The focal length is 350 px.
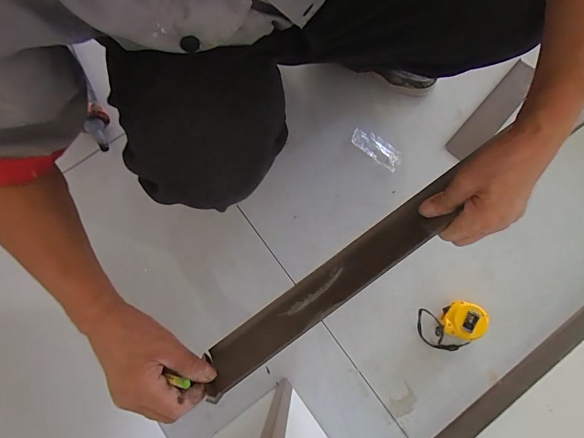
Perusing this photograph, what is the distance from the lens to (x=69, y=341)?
49.0cm

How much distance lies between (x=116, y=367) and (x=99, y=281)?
0.090 m

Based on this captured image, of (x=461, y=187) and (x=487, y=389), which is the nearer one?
(x=461, y=187)

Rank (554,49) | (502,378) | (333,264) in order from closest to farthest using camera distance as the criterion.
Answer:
(554,49) < (333,264) < (502,378)

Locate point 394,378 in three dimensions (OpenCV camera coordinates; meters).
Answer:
(0.173, 0.268, 0.584)

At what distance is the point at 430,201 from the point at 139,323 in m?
0.323

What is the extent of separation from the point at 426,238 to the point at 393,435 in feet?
1.278

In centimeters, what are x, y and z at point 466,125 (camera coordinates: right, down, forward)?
(33.6, -18.0, 66.6)

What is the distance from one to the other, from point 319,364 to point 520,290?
377 mm

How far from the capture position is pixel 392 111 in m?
0.690

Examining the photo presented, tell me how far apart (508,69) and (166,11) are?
71.8 cm

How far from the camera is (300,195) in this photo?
65.9 cm

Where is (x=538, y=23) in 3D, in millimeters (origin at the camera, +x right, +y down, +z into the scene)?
(235, -186, 328)

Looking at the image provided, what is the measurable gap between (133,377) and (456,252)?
533mm

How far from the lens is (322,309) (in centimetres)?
35.4

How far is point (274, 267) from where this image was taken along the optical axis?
24.74 inches

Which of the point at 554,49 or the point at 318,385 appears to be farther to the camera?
the point at 318,385

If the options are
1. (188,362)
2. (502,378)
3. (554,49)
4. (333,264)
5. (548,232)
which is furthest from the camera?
(548,232)

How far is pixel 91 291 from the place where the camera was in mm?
345

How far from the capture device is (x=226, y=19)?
0.860ft

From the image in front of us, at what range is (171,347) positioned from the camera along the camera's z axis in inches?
13.52

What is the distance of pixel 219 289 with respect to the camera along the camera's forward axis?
613 millimetres

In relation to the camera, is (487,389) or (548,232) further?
(548,232)
